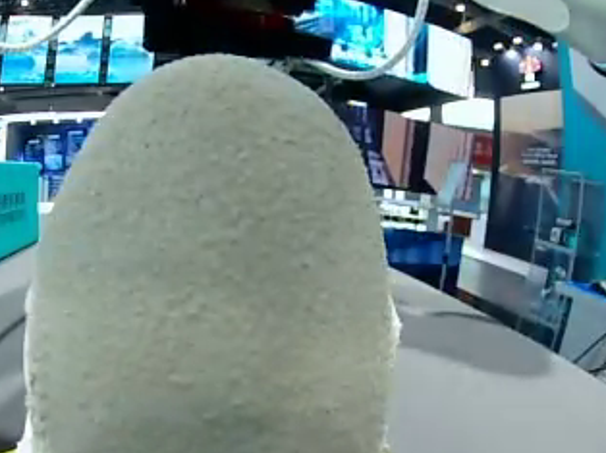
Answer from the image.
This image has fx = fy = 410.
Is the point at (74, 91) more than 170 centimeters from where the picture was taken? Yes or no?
Yes
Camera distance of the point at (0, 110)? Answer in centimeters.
~378.6 centimeters
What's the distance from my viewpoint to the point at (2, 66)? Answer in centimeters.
~371.6 centimeters
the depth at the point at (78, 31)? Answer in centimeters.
~401.9 centimeters
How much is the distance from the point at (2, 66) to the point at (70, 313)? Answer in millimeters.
~5439 millimeters
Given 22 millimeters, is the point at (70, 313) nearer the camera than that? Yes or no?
No
